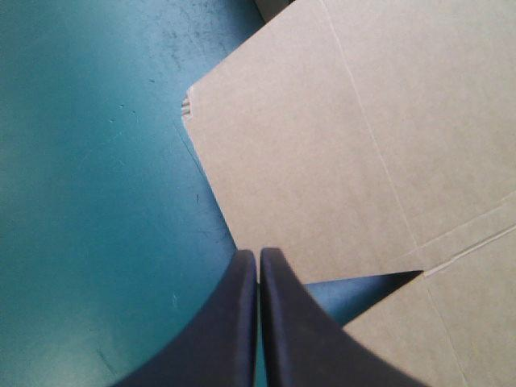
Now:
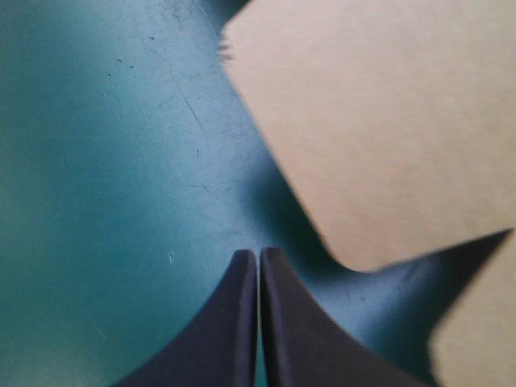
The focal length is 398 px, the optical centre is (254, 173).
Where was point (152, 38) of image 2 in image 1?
[153, 80]
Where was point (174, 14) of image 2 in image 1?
[173, 54]
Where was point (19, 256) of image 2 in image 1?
[37, 299]
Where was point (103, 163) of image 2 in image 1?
[109, 209]
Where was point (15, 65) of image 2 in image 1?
[23, 111]
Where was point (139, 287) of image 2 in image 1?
[145, 327]
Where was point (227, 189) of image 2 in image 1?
[224, 234]
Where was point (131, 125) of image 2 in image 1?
[135, 171]
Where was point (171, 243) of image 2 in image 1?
[173, 286]
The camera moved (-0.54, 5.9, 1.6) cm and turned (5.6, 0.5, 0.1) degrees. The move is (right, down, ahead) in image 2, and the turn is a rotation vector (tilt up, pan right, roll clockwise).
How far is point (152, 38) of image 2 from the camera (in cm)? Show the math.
Same point in image 1: (153, 80)
Lens distortion: small
With the camera's turn undone = (153, 80) rotated by (-5.6, -0.5, -0.1) degrees = (151, 120)
Shift in y = 120 - 38 = 82 px
Pixels from centre = 120 - 173 = -53 px
Depth = (focal length · move down - pixels from centre · move ahead) / shift = (398 · 5.9 - (-53) · 1.6) / 82 = (2348.2 - (-84.8)) / 82 = 2433 / 82 = 29.7 cm
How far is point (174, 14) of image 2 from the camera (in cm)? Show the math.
Same point in image 1: (173, 54)
Lens distortion: small
With the camera's turn undone = (173, 54) rotated by (-5.6, -0.5, -0.1) degrees = (171, 95)
Shift in y = 95 - 14 = 81 px
Pixels from centre = 95 - 173 = -78 px
Depth = (focal length · move down - pixels from centre · move ahead) / shift = (398 · 5.9 - (-78) · 1.6) / 81 = (2348.2 - (-124.8)) / 81 = 2473 / 81 = 30.5 cm
